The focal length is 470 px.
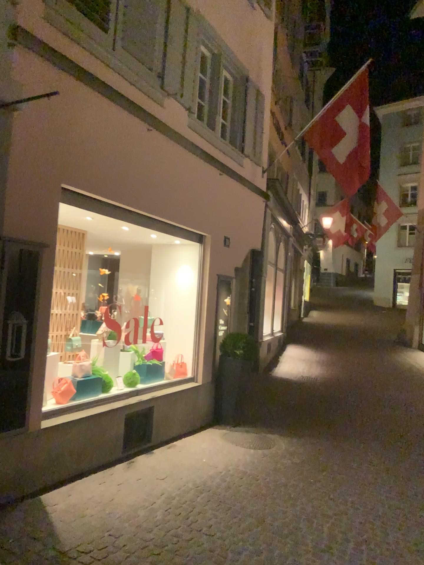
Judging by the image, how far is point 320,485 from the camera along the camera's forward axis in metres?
4.85

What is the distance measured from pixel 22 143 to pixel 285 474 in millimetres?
4088

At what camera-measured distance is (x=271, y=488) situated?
4.66m

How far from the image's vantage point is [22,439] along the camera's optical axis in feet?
12.5

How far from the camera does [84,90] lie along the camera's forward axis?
174 inches

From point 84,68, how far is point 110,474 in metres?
3.85

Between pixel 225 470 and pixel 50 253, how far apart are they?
2.84 m

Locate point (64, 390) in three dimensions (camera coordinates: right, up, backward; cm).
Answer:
(-147, -114, -472)

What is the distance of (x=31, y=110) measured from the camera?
152 inches

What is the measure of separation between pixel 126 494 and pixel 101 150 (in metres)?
3.21

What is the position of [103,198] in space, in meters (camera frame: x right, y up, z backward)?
(-1.05, 0.76, -4.63)

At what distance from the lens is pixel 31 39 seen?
3783 mm

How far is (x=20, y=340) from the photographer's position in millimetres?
3768

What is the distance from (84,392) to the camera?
4.96 meters

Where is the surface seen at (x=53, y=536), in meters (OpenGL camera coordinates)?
(-1.10, -1.81, -3.29)

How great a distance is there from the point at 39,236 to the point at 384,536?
12.8 feet

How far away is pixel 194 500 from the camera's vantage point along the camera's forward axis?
4.19 m
